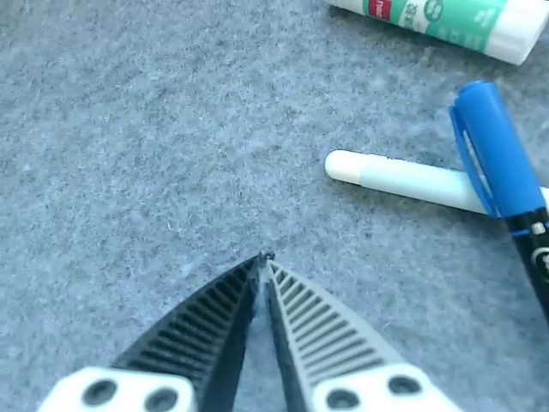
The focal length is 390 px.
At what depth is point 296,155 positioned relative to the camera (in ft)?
0.525

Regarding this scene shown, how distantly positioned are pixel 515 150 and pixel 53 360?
207mm

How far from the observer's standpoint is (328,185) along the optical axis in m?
0.152

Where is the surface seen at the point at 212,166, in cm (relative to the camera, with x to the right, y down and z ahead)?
(-2.8, -1.7, 17.3)

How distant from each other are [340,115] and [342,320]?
0.287 ft

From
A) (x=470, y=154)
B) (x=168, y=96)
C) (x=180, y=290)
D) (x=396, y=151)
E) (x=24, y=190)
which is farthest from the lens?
(x=24, y=190)

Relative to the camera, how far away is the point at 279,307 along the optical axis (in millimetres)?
112

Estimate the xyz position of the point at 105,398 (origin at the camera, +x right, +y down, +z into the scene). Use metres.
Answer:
(-0.031, 0.036, 0.072)

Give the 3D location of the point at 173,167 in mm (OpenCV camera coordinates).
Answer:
(-47, -17, 180)

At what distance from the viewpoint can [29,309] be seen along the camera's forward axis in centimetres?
19.4

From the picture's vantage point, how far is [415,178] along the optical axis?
0.132 meters

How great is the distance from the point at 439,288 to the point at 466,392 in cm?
3.2

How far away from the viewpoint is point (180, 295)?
6.53 inches

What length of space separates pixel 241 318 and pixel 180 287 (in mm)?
63

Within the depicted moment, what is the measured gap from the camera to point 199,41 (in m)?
0.189

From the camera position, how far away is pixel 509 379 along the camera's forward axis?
0.392 feet

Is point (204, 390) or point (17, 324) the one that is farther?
point (17, 324)

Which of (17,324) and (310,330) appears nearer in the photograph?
(310,330)

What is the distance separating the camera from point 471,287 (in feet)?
0.421

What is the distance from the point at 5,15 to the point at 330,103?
0.234 meters

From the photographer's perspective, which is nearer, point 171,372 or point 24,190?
point 171,372

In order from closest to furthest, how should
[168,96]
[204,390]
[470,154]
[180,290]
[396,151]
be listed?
[204,390] < [470,154] < [396,151] < [180,290] < [168,96]

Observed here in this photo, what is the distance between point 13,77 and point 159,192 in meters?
0.138
